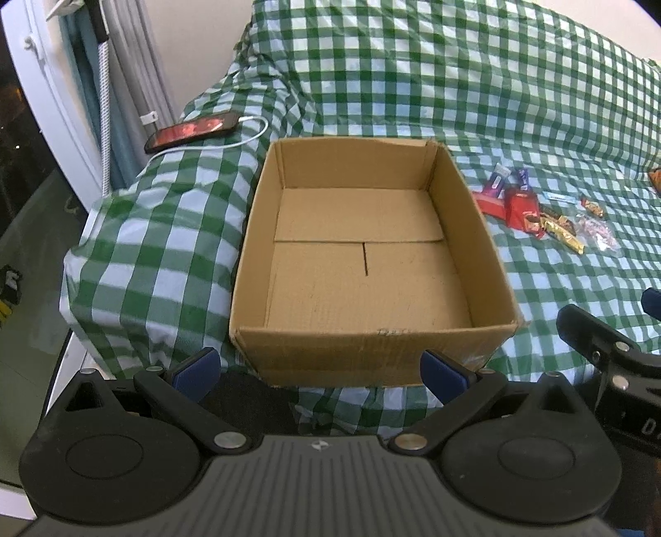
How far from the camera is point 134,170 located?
2.445ft

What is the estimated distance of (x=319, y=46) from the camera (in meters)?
0.574

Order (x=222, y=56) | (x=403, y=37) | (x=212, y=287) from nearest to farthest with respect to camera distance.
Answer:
(x=212, y=287)
(x=403, y=37)
(x=222, y=56)

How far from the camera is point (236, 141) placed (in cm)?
43.7

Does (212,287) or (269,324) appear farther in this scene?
(269,324)

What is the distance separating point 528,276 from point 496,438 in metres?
0.483

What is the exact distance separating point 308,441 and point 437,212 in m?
0.497

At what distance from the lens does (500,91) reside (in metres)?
0.574

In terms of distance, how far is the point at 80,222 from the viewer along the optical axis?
3.186ft

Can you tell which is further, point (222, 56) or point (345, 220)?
point (222, 56)

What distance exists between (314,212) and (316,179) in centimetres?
7.3

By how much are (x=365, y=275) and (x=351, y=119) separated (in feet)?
1.561

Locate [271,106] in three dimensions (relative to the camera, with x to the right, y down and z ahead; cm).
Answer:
(-10.4, -34.7, 55.1)

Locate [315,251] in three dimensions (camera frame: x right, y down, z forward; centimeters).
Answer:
(-1.1, -3.8, 44.8)

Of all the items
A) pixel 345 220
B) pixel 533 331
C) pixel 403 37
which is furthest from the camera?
pixel 403 37

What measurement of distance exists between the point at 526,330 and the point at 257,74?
735mm

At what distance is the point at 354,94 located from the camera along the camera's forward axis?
650mm

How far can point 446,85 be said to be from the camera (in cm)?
59.8

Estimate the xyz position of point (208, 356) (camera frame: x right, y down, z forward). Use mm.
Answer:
(-49, 34, 123)

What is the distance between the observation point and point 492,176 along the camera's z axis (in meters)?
0.582

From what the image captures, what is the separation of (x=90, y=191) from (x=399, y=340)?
110.9 cm

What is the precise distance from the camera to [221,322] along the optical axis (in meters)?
0.317
